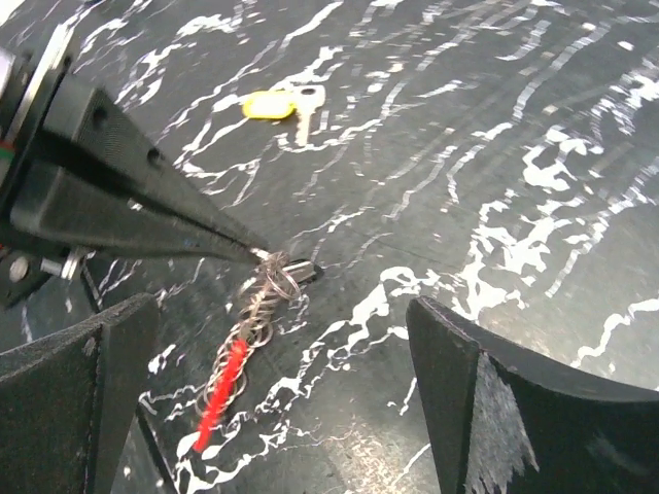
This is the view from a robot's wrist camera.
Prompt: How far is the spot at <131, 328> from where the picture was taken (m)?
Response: Around 0.121 m

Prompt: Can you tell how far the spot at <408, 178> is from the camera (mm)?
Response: Around 312 mm

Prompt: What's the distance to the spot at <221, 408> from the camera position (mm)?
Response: Around 300 mm

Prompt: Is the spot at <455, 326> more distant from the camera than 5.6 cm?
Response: Yes

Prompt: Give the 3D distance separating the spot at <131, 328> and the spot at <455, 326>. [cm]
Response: Around 8.7 cm

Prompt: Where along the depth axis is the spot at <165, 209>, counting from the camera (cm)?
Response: Around 19.1 cm

